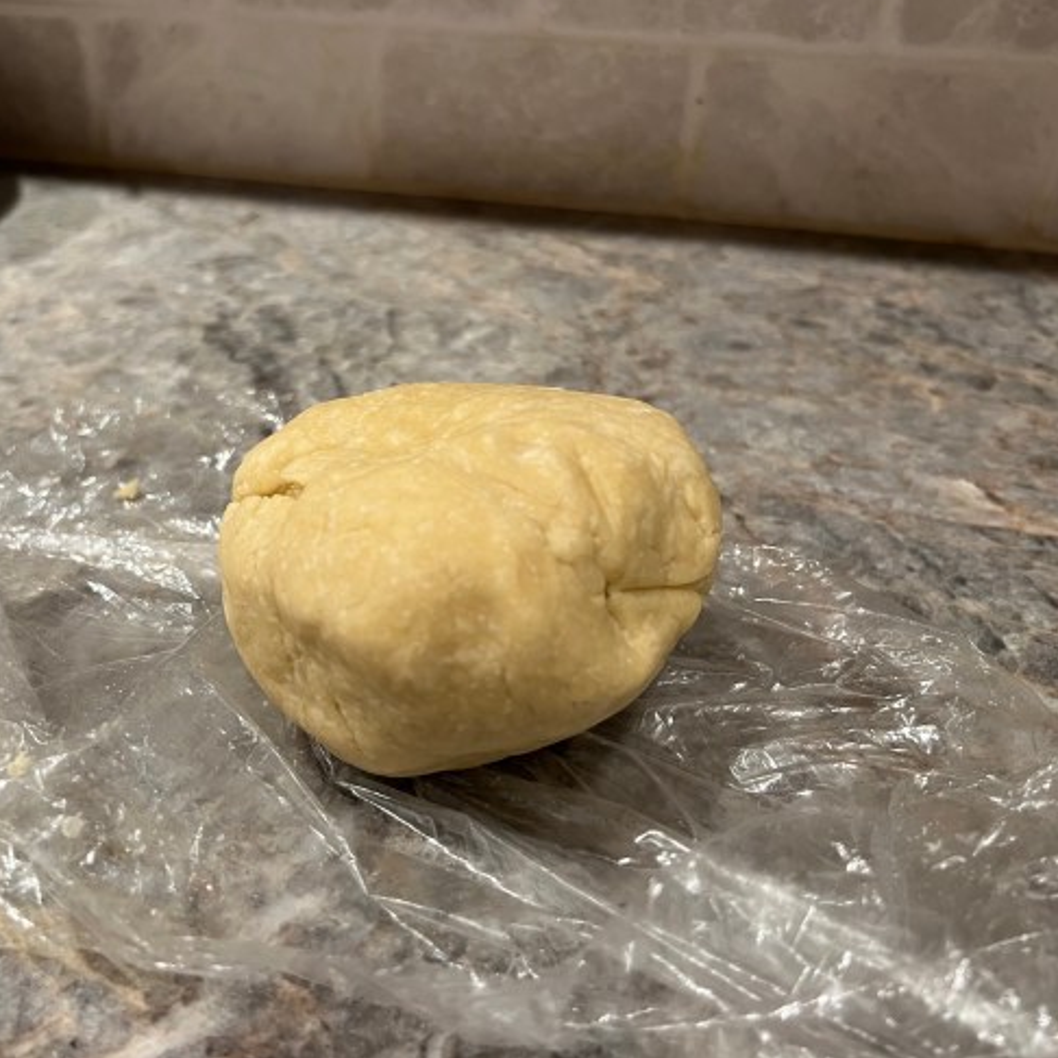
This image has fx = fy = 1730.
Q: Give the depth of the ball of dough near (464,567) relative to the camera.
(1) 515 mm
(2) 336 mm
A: (2)
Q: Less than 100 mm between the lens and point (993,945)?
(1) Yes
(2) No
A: (2)
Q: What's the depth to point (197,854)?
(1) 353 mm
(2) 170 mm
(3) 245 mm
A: (1)
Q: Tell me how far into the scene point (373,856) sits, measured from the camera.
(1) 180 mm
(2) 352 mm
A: (2)
